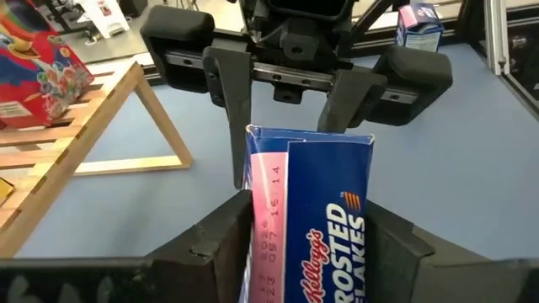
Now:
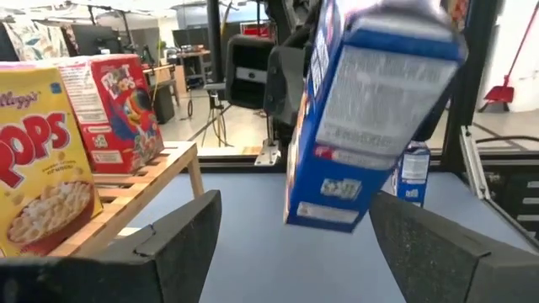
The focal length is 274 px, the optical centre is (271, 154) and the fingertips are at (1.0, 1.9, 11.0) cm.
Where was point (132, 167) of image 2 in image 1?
[50, 117]
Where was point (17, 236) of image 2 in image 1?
out of view
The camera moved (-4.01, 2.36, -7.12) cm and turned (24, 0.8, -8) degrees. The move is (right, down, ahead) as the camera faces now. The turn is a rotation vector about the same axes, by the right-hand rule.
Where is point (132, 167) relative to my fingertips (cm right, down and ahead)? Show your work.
In image 1: (50, 117)
Lens distortion: small
Corrected for the turn = (50, 117) rotated by (-24, -0.8, 8) degrees = (41, 202)
Disparity in x = 41 - 132 = -91 px
Pixels from centre = 41 - 271 = -230 px
Depth = (focal length * move right - pixels from centre * move ahead) / disparity = (274 * (-4.01) - (-230) * (-7.12)) / (-91) = (-1098.74 - 1637.6) / (-91) = -2736.34 / (-91) = 30.1 cm
Right of the camera = (x - centre x) * depth / focal length = (132 - 271) * 30.1 / 274 = -15.3 cm
Down from the camera = (y - centre y) * depth / focal length = (167 - 154) * 30.1 / 274 = 1.4 cm
Offset = (right, down, depth) - fingertips = (-15.3, 1.4, 30.1) - (1.0, 1.9, 11.0) = (-16.3, -0.5, 19.1) cm
Between the fingers? no
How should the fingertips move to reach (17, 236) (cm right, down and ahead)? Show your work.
In image 1: out of view, so can't triangulate
Estimated depth ≈ 16.8 cm
Right of the camera ≈ -15.8 cm
Down from the camera ≈ 5.2 cm
Offset = (right, down, depth) - fingertips = (-15.8, 5.2, 16.8) - (1.0, 1.9, 11.0) = (-16.8, 3.3, 5.8) cm
Between the fingers? no
